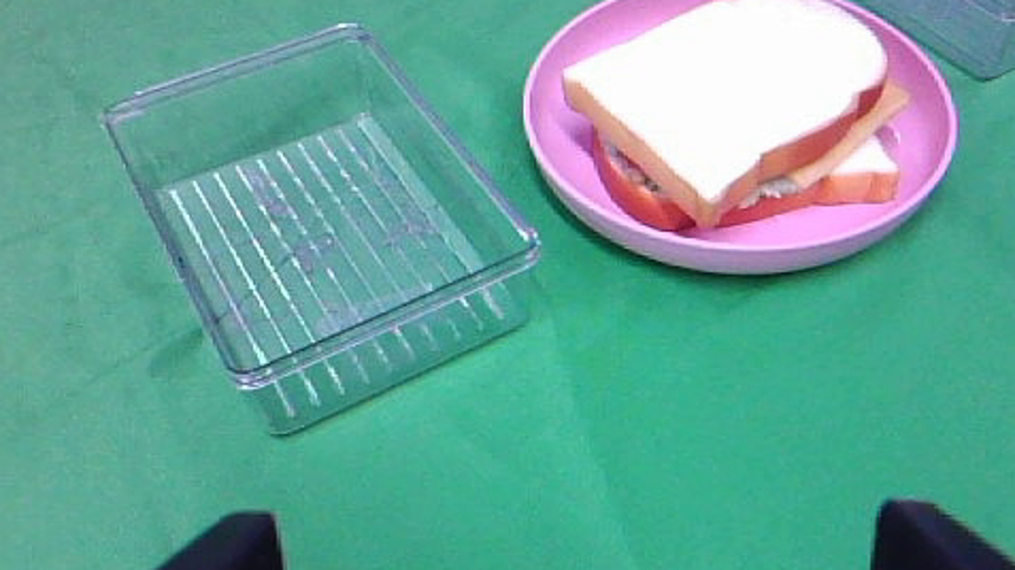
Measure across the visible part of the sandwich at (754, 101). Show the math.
Physical size: about 14.3 cm
Edges: (593, 128), (889, 80)
Apparent size = sqrt((889 - 593)^2 + (128 - 80)^2) = 300 px
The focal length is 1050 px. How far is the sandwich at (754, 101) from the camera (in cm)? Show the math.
Depth = focal length * physical size / apparent size = 1050 * 14.3 / 300 = 50.0 cm
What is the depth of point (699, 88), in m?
0.496
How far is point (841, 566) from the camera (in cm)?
38.7
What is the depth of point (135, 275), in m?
0.488
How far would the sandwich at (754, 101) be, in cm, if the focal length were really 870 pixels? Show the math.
Depth = focal length * physical size / apparent size = 870 * 14.3 / 300 = 41.5 cm
